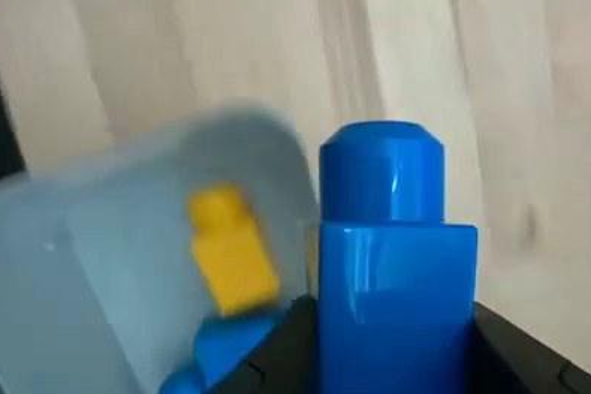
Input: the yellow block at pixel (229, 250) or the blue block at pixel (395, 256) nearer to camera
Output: The blue block sits closer.
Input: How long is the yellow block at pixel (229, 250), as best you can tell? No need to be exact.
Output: Best guess, 0.06 meters.
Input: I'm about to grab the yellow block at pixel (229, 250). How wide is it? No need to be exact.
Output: That'd be about 0.03 meters.
